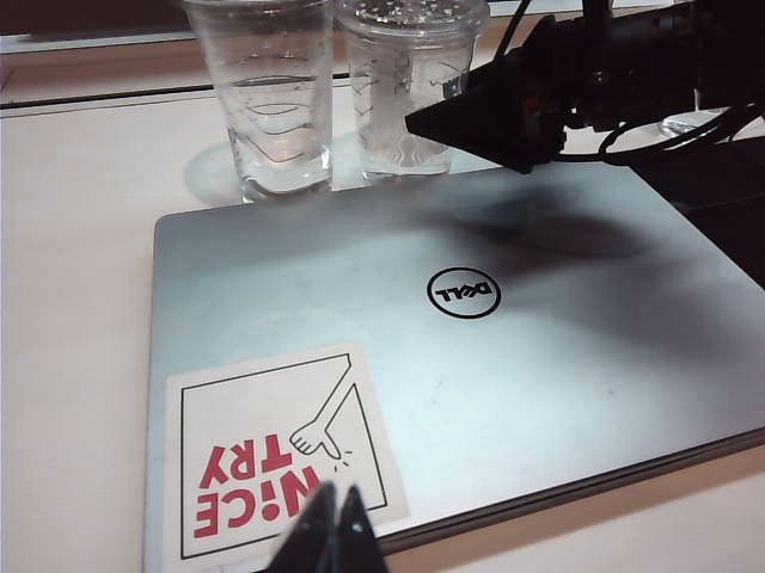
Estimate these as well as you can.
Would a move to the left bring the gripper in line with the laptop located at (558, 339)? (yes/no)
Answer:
no
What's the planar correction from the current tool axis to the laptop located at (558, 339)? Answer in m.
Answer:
Move the gripper 0.091 m right and 0.076 m down.
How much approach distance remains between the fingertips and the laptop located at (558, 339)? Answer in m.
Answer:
Something like 0.163 m.
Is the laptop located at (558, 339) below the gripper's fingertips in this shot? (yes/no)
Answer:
No.
